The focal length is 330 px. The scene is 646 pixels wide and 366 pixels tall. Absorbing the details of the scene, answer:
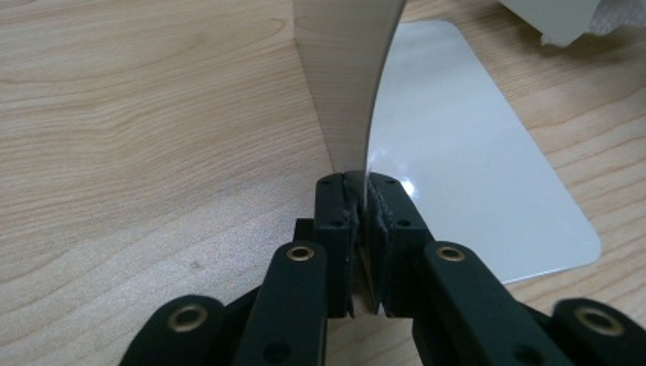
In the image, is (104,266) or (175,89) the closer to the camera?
(104,266)

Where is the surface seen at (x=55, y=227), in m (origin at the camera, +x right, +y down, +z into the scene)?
(-0.088, 0.015, 0.108)

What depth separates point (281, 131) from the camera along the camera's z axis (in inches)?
5.29

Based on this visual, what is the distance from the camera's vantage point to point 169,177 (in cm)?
12.1

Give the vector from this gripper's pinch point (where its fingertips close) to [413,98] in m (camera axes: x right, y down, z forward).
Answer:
(0.031, -0.046, 0.035)

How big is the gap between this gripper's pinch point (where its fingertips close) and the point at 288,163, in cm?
3.0

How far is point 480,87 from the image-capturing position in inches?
6.08

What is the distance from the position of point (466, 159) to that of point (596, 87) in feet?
0.288

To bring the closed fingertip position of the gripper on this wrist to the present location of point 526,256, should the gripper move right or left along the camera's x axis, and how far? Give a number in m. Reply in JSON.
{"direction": "right", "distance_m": 0.059}

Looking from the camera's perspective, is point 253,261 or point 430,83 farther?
point 430,83

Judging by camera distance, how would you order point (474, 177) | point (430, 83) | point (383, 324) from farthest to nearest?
point (430, 83)
point (474, 177)
point (383, 324)

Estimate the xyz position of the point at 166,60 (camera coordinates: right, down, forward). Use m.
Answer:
(-0.073, -0.058, 0.154)

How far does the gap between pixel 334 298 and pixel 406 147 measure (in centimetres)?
7.7

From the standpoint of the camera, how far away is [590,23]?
5.85 inches

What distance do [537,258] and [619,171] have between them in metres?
0.060

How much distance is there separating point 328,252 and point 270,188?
51mm

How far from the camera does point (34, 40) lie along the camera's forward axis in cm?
15.6

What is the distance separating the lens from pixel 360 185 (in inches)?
3.49

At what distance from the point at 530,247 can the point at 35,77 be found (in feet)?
0.691

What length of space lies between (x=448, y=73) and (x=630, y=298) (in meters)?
0.110

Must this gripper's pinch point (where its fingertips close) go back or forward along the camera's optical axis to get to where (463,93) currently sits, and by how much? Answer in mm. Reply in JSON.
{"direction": "forward", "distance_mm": 38}

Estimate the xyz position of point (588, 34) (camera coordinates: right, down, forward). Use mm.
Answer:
(147, -83, 182)

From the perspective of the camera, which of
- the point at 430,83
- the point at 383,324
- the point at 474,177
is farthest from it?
the point at 430,83

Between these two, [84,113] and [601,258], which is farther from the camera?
[84,113]

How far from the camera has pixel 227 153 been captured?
0.128m

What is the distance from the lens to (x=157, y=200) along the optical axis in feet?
0.379

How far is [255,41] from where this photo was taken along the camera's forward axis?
0.163 metres
